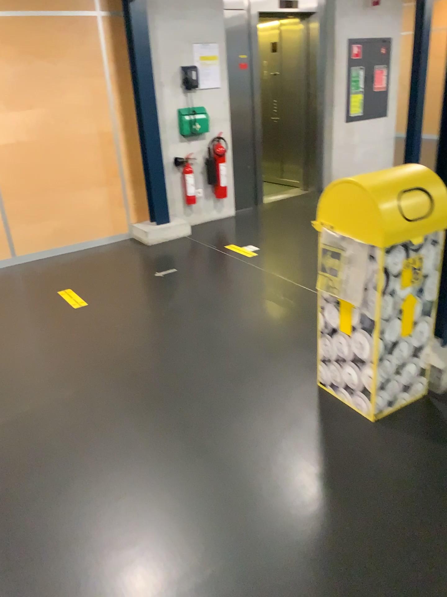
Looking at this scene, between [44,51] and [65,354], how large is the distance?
279 centimetres

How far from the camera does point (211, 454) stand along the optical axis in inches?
82.4

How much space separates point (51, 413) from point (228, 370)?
0.93 meters

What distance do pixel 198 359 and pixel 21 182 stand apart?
8.81 feet

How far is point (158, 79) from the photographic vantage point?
4785 millimetres

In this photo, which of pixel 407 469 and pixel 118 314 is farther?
pixel 118 314

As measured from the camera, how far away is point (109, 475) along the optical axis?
79.5 inches

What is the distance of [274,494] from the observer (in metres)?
1.87

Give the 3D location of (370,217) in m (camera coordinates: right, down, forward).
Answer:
(0.58, -0.29, 1.93)

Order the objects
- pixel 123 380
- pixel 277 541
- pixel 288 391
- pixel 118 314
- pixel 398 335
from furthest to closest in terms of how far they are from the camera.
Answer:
1. pixel 118 314
2. pixel 123 380
3. pixel 288 391
4. pixel 398 335
5. pixel 277 541

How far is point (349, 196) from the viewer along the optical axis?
200 cm

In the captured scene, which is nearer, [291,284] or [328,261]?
[328,261]

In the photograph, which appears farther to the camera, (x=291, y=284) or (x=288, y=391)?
(x=291, y=284)

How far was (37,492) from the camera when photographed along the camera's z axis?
1.96 meters

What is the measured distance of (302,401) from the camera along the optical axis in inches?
95.0

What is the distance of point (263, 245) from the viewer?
15.1ft

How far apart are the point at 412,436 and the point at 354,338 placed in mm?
483

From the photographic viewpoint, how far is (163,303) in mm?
3576

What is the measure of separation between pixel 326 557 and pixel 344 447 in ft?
1.78

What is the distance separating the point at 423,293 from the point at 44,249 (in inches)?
145

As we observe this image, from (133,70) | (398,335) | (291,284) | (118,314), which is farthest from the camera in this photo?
(133,70)

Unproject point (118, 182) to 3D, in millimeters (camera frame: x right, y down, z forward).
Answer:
(-1045, -1107, 4977)

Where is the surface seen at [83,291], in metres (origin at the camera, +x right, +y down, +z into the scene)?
(-1.09, 0.00, 3.87)
